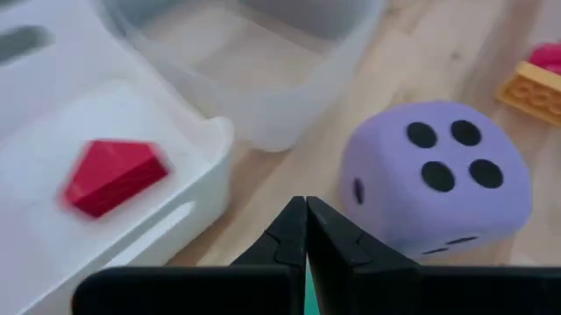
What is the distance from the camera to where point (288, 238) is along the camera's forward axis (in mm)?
71

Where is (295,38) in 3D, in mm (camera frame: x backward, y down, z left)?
(-310, -134, -15)

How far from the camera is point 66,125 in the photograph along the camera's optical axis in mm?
240

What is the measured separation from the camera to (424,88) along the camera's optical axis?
27.9 cm

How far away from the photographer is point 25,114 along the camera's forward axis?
0.231m

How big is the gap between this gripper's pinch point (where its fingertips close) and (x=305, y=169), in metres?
0.122

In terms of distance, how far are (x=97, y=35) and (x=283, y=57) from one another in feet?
0.539

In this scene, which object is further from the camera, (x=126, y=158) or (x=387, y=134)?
(x=126, y=158)

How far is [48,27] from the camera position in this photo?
0.211 m

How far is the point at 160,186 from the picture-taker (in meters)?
0.216

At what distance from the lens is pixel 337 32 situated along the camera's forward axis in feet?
1.005

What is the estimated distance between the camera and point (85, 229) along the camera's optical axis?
0.198m

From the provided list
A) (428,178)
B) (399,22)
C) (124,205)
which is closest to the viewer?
(428,178)

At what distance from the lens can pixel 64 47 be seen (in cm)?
22.3

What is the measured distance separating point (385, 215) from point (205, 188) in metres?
0.095

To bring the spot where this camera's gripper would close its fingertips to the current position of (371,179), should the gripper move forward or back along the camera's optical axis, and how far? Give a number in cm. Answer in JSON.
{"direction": "forward", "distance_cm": 4.5}

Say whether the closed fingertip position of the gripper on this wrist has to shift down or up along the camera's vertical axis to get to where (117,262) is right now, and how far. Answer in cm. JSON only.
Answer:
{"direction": "down", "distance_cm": 2.8}

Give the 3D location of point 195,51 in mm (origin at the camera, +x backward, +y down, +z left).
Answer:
(-294, -114, 91)

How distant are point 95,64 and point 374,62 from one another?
26.5cm

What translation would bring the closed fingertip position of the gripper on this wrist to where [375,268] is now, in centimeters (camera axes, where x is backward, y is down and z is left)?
(5.3, 0.3, -0.9)

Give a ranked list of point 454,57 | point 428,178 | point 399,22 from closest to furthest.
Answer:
point 428,178
point 454,57
point 399,22

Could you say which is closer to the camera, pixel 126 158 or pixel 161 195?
pixel 126 158

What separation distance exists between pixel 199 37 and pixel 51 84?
0.143 metres

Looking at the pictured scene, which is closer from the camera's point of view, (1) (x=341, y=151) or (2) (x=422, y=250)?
(2) (x=422, y=250)

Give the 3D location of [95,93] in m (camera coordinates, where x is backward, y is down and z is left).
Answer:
(-0.257, -0.062, 0.171)

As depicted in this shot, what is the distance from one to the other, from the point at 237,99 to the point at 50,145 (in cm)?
15.9

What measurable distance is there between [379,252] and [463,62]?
317 millimetres
